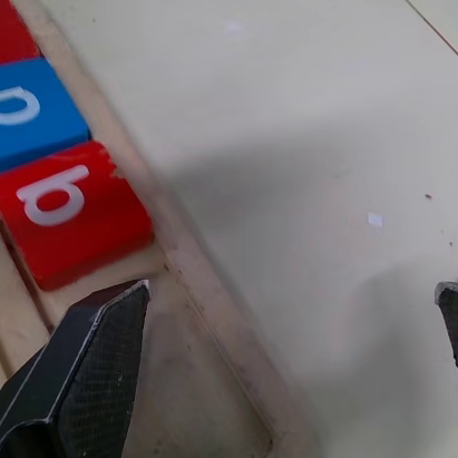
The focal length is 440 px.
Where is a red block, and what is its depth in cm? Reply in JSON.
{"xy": [72, 217], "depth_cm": 10.9}
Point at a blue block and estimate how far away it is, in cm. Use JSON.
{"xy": [11, 111], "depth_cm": 11.9}
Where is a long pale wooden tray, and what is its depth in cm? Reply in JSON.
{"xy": [218, 450], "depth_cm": 10.0}
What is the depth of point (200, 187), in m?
0.130
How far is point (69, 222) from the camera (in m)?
0.108
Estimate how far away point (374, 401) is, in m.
0.111
